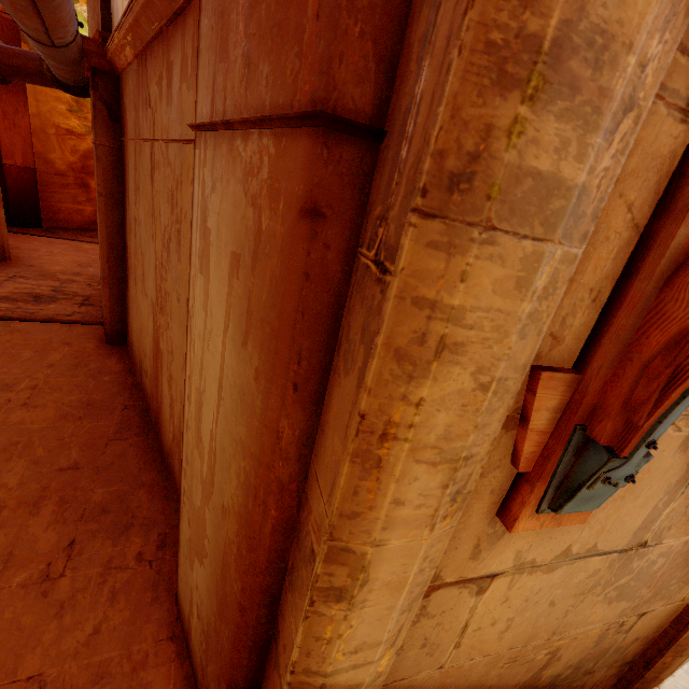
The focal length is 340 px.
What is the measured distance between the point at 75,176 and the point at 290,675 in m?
16.4

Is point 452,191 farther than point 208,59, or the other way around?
point 208,59

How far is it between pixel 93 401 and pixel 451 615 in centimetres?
484

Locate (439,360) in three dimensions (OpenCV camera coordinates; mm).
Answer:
(168, 28, 607)

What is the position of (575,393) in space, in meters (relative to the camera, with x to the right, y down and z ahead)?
(0.58, 0.12, 0.86)

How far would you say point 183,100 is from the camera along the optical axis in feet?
7.52

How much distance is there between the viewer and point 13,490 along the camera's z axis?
3.14 m

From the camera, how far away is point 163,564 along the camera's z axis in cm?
283

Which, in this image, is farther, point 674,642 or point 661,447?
point 674,642

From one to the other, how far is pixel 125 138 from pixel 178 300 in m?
2.98

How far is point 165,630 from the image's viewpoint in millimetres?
2434

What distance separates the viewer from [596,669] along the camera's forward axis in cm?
212

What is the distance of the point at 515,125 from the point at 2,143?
15650 millimetres

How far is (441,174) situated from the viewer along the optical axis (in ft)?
1.62

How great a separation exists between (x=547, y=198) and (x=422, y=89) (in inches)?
11.9

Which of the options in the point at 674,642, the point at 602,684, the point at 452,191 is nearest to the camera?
the point at 452,191

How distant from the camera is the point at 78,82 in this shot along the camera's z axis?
5.23 m

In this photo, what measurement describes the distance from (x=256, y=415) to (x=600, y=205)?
1.01m

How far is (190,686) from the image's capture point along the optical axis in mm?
2197

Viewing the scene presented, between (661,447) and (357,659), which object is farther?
(661,447)

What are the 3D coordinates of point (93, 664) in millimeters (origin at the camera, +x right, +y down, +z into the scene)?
(-1600, 2039, 2193)

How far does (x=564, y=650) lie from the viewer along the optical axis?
1.80m

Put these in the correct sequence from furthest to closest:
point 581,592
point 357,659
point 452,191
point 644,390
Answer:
point 581,592, point 357,659, point 644,390, point 452,191
